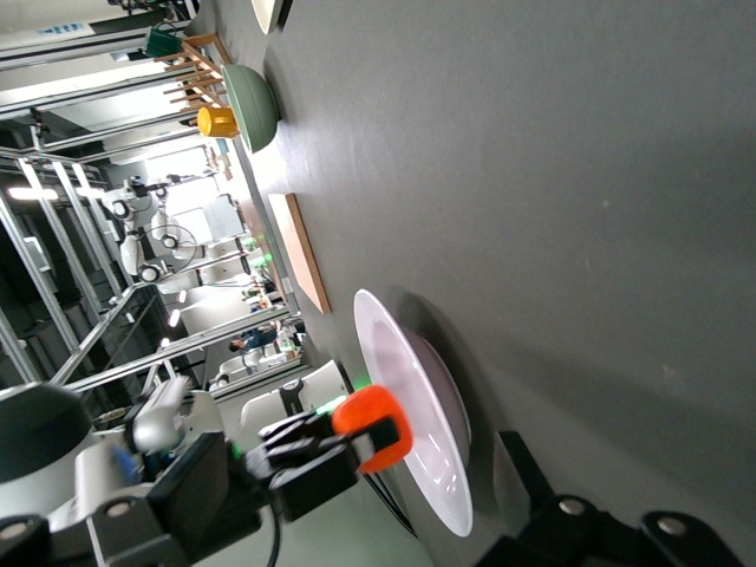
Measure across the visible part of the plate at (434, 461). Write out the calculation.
Actual size ≈ 17.3 cm
Edge pixels: (379, 301), (471, 526)
Size in pixels = √((471 - 379)² + (526 - 301)²) = 243 px
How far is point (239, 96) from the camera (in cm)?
64.8
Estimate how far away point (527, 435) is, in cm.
27.0
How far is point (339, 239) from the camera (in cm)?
58.3
